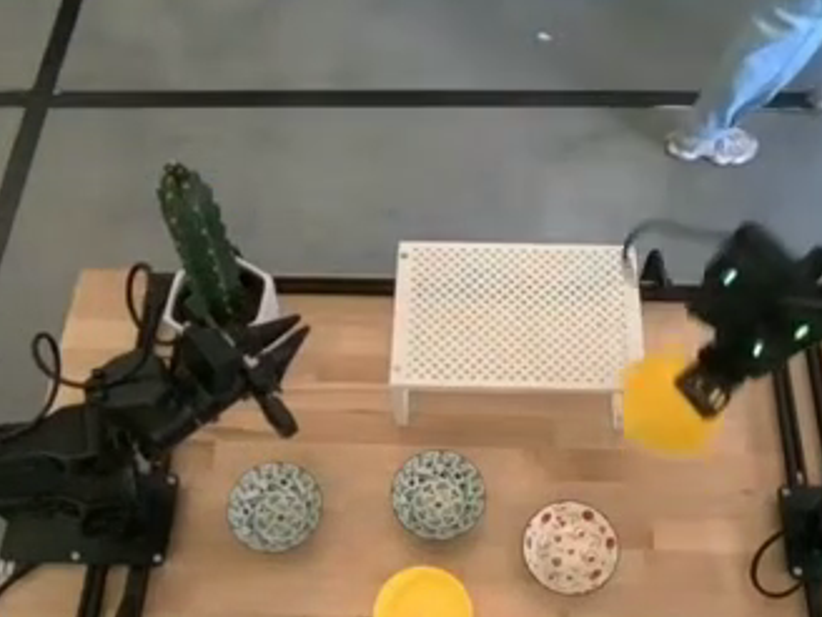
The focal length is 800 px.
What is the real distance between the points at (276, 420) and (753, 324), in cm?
49.0
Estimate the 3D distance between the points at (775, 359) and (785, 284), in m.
0.096
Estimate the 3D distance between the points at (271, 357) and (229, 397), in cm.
6.2
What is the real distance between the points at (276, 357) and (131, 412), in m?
0.164
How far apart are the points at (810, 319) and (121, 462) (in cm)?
68.3
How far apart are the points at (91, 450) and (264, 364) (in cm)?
19.1
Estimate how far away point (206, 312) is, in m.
0.859
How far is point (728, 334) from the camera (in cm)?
81.4
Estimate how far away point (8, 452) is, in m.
0.783
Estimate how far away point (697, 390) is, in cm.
80.6
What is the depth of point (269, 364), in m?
0.846
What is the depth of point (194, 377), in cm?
83.6
